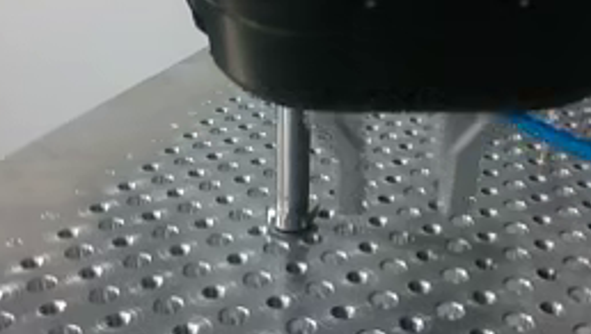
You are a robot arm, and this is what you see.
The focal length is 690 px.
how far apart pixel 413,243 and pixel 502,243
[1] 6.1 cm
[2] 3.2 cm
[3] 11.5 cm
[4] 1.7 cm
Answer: [2] 3.2 cm
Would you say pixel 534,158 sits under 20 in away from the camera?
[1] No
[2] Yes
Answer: [2] Yes
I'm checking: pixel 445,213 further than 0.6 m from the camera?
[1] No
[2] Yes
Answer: [1] No
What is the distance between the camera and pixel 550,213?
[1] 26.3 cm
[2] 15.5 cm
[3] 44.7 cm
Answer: [1] 26.3 cm
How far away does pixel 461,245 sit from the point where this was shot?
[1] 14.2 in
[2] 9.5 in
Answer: [2] 9.5 in
